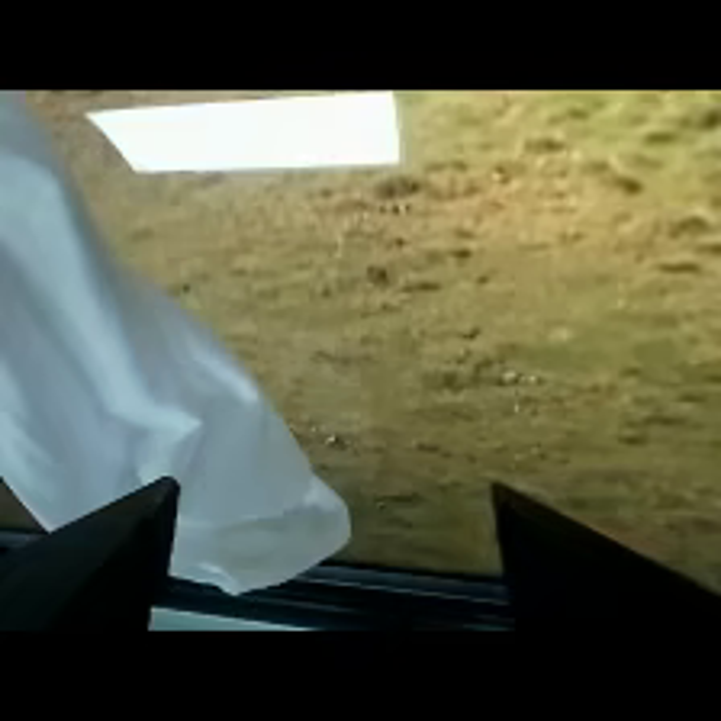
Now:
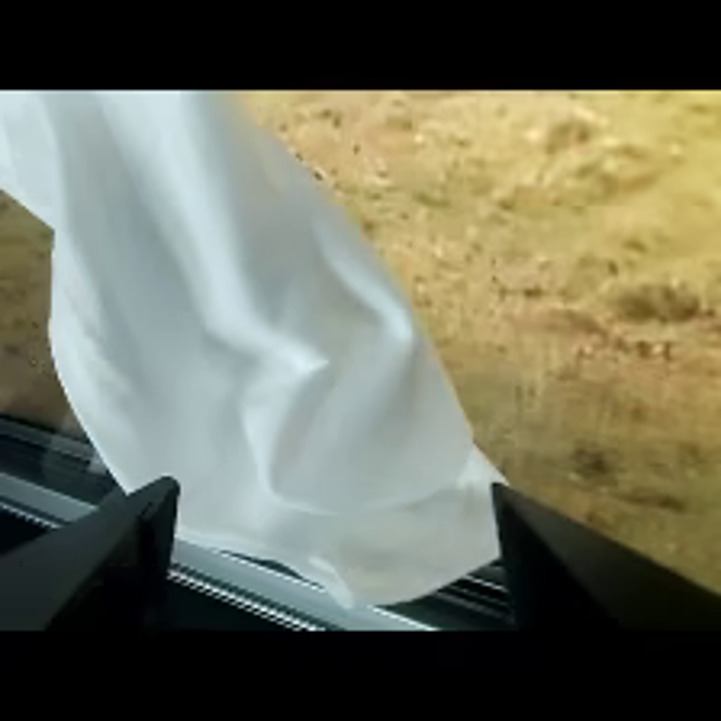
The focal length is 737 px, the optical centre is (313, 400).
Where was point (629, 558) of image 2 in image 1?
on the gripper
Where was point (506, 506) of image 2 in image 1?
on the gripper
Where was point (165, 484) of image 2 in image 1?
on the gripper
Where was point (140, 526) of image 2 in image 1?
on the gripper
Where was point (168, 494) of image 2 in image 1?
on the gripper
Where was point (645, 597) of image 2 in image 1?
on the gripper
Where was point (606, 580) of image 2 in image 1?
on the gripper
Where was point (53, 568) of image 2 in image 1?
on the gripper
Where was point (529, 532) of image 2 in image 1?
on the gripper
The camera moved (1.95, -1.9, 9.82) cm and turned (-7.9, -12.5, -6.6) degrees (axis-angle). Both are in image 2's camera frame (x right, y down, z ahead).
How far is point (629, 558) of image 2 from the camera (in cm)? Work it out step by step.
Same point in image 1: it moves with the camera, so can't triangulate
Depth by eye: about 12.4 cm
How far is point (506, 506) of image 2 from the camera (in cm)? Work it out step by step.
Same point in image 1: it moves with the camera, so can't triangulate
Depth by eye: about 15.7 cm
